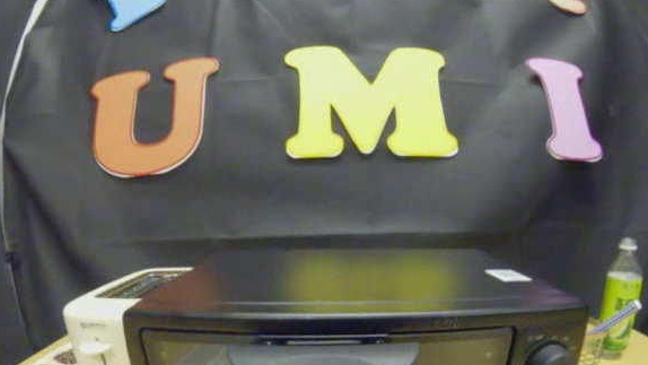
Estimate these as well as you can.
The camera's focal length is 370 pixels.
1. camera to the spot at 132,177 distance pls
74.2 cm
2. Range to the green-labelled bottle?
38.7 cm
